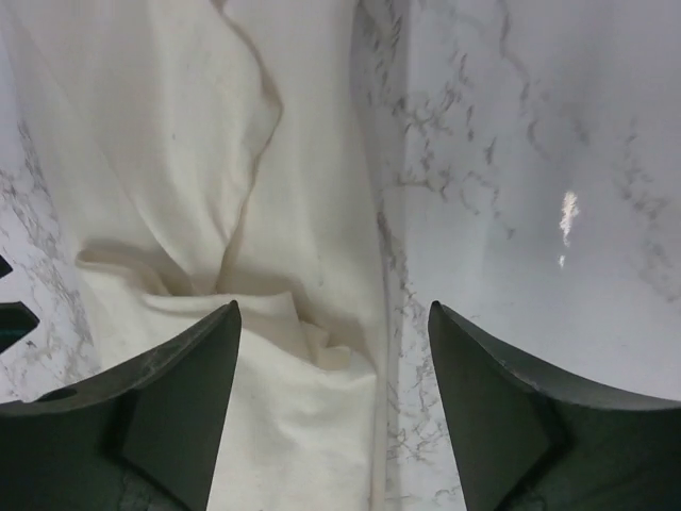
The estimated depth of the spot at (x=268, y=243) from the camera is 203 mm.
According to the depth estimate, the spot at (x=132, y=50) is 199 mm from the camera.
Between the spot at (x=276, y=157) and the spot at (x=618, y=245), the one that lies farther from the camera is the spot at (x=276, y=157).
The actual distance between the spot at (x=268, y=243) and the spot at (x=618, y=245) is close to 148 mm.
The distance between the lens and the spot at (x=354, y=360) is 203 mm.
